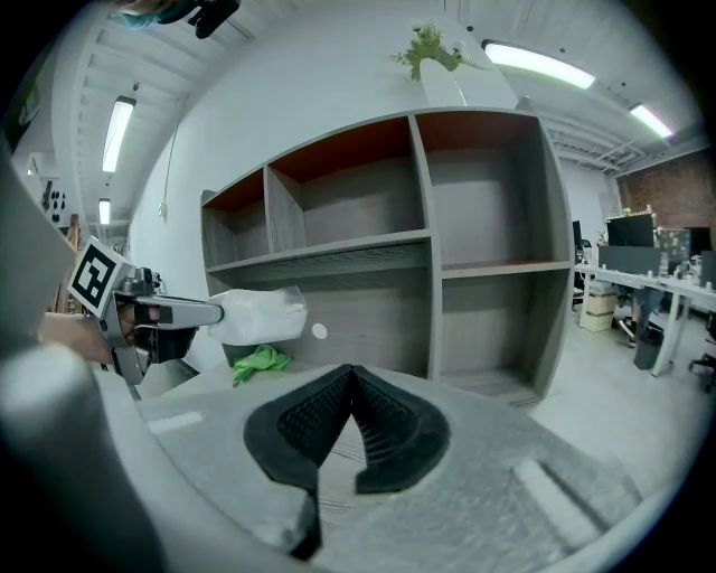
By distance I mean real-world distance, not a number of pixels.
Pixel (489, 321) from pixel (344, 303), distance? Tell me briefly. Pixel (489, 321) and pixel (344, 303) sit about 14.3 inches from each other.
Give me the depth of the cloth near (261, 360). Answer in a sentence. The cloth near (261, 360) lies at roughly 18.6 inches from the camera.
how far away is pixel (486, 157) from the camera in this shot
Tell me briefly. Pixel (486, 157) sits 10.7 inches from the camera.
